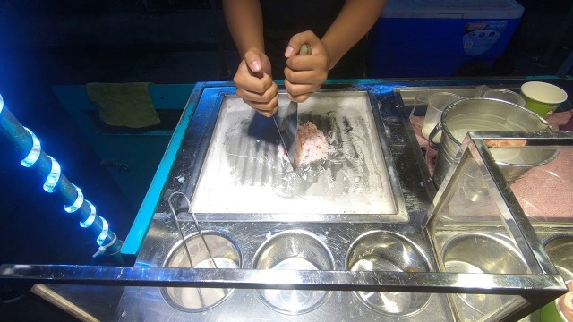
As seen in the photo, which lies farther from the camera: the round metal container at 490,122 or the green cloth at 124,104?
The farther one is the green cloth.
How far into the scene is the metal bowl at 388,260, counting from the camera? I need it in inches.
Looks like 20.7 in.
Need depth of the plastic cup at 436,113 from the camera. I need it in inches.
Roughly 25.5 in from the viewpoint.
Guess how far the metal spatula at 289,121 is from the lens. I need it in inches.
That's 25.1 in.
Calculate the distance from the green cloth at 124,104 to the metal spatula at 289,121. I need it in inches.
Around 20.1 in.
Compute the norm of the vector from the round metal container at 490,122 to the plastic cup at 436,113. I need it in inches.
It comes to 3.4 in.
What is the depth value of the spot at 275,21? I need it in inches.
31.7 in, roughly.
